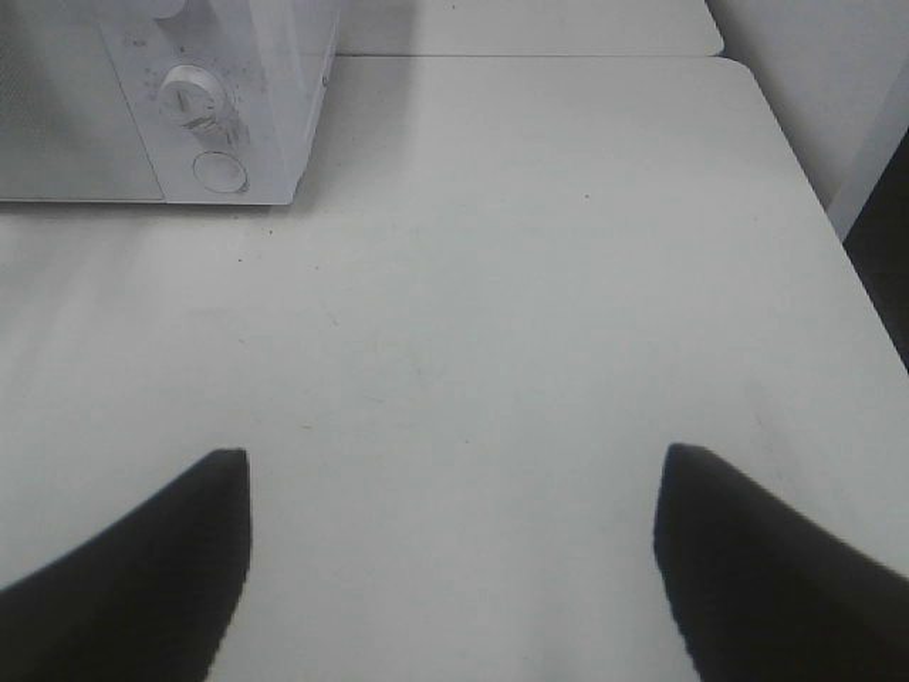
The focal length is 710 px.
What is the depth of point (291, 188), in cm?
51.3
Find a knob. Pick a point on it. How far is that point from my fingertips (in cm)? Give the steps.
Where the fingertips would meet: pixel (455, 498), depth ~ 12.0 cm
Knob: pixel (193, 100), depth ~ 43.7 cm
Ahead = object depth - fingertip depth = 43.7 - 12.0 = 31.7 cm
Right of the fingertips ~ -15.9 cm
Down from the fingertips ~ -16.2 cm
Distance = sqrt(ahead**2 + right**2 + down**2) = sqrt(31.7**2 + (-15.9)**2 + (-16.2)**2) = 39.0 cm
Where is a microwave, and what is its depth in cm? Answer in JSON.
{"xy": [137, 100], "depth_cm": 45.6}
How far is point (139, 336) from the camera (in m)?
0.460
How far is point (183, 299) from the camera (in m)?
0.481
